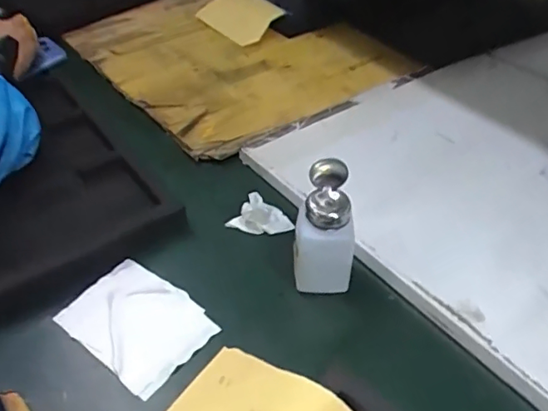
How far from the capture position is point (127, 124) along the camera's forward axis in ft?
2.29

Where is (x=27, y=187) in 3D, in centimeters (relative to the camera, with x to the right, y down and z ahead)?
(-27.2, -2.0, 57.3)

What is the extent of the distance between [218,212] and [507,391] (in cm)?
39.1

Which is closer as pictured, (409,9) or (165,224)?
(165,224)

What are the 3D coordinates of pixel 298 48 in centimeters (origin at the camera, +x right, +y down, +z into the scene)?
(4.0, -25.7, 87.5)

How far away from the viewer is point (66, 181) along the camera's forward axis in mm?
587

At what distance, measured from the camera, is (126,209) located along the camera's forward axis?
0.58 m

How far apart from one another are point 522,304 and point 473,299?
42 millimetres

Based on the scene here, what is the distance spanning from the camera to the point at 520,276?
532 mm

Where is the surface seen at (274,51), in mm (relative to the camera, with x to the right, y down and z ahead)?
(0, -253, 873)

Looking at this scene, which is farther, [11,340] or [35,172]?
[35,172]

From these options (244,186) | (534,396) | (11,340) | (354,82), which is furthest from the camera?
(354,82)

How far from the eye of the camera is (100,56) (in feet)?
2.64

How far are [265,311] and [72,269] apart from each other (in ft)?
0.64

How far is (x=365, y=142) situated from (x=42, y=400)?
1.493 feet

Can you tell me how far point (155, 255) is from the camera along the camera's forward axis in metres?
0.55

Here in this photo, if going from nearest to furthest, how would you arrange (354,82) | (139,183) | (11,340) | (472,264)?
(11,340) < (472,264) < (139,183) < (354,82)

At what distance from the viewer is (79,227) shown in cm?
55.9

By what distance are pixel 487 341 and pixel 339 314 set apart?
13.1cm

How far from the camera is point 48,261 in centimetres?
52.4

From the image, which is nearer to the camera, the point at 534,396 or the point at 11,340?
the point at 534,396

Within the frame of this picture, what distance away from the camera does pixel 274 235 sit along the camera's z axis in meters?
0.58

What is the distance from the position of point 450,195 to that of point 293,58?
0.37 meters
